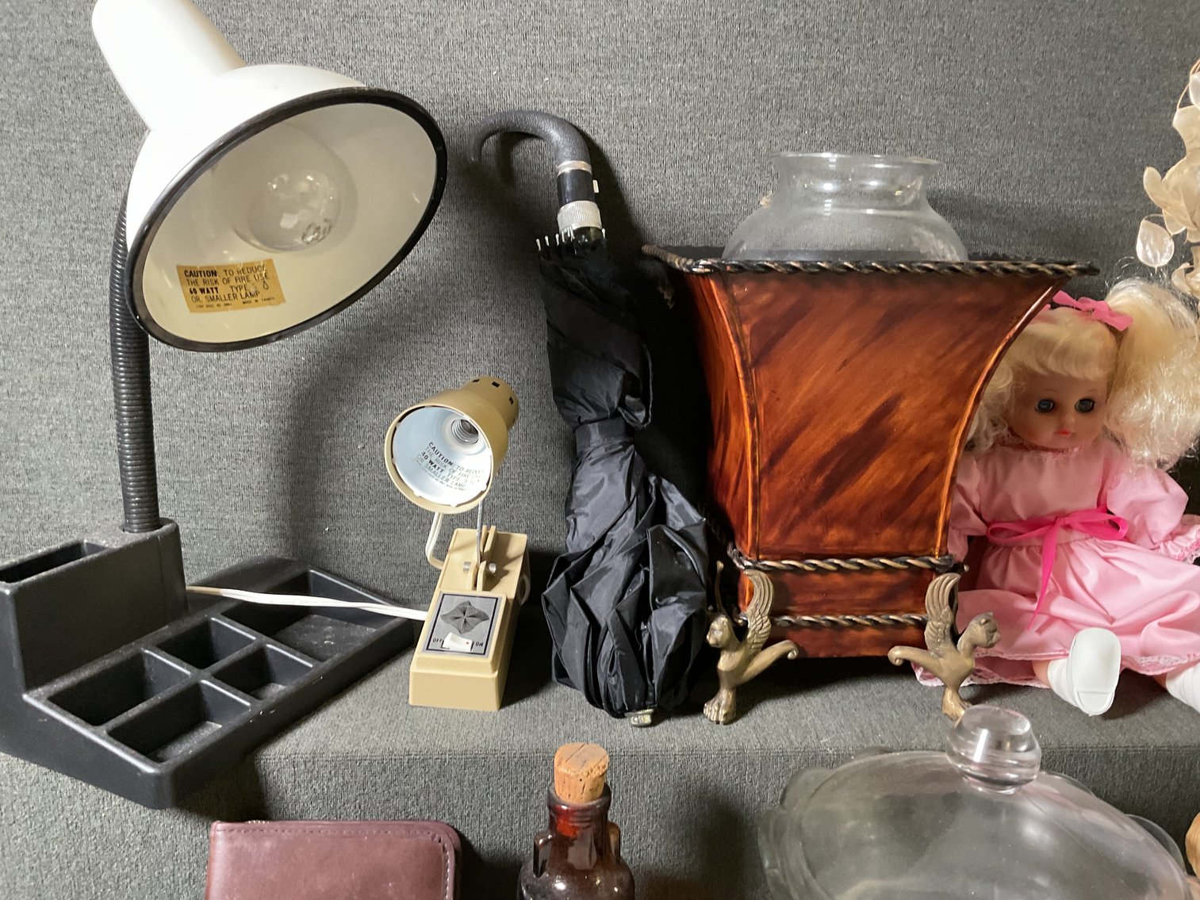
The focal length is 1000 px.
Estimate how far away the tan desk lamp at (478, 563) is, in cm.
64.5
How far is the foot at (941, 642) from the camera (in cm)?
59.6
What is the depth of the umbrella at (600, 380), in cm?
61.1
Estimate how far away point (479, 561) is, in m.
0.605
